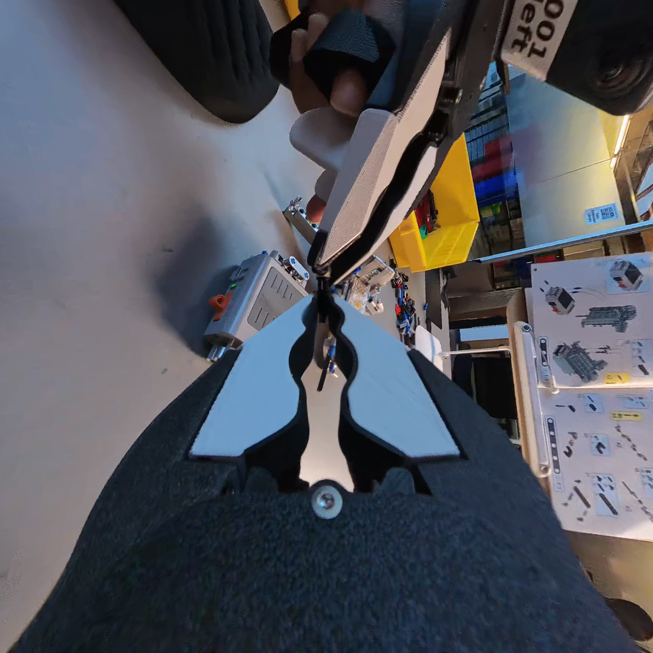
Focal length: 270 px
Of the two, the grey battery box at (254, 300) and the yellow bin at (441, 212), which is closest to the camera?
grey battery box
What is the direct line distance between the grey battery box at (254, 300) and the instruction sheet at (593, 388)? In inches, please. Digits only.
18.3
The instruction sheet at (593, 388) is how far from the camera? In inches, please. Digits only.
14.6
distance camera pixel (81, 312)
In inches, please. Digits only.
5.1
